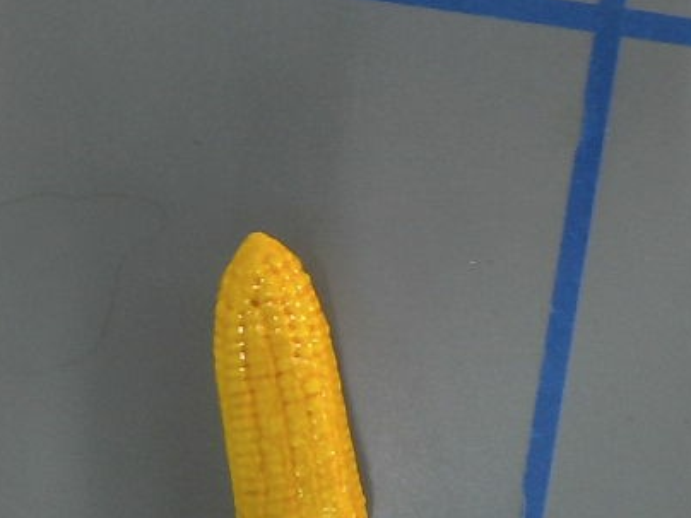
Q: The point at column 84, row 500 nearer to the lens than the point at column 279, row 293?
A: No.
Q: Between the point at column 84, row 500 and the point at column 300, row 257, how far is it? (in centimetres) Digits only.
A: 12.8
Q: Tell me how far into the scene the point at column 592, row 344 sits, measured from the camera. (in centimetres) Digits only.
A: 29.6
